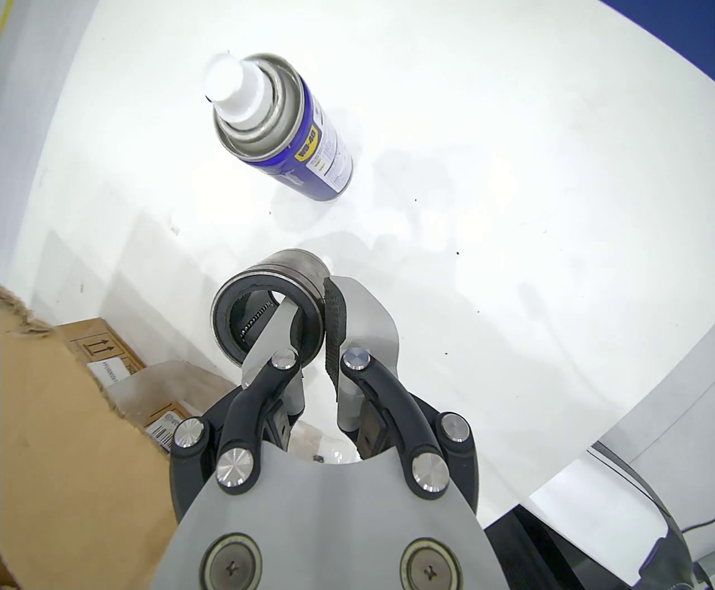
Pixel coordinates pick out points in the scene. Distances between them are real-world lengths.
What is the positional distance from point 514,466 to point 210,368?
265 millimetres

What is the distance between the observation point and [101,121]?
0.254 meters

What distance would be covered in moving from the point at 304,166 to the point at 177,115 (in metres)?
0.183

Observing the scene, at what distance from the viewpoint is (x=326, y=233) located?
8.19 inches

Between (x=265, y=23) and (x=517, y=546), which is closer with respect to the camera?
(x=265, y=23)

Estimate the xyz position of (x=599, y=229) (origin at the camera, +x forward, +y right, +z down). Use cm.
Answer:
(15.8, 16.3, -3.9)

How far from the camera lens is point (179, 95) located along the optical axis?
228 mm

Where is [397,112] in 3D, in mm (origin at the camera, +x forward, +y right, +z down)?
(183, 38, -125)

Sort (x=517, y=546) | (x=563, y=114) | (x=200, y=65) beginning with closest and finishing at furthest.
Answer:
(x=563, y=114), (x=200, y=65), (x=517, y=546)

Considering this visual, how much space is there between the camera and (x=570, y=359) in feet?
0.561

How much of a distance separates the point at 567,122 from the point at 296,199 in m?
0.192

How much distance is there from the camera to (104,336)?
272 mm

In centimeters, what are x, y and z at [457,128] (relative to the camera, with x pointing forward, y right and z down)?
(17.4, 7.7, -10.9)

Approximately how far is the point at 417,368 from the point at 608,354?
0.127 m

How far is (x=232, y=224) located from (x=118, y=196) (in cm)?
13.6

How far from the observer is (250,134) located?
0.109m

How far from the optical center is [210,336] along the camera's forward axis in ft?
0.822

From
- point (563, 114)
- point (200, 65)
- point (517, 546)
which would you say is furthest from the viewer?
point (517, 546)

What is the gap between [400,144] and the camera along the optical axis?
18.5cm

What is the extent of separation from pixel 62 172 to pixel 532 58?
44.5 centimetres

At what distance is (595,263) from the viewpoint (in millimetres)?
161

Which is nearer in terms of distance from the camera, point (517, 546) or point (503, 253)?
point (503, 253)

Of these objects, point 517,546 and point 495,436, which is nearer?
point 495,436
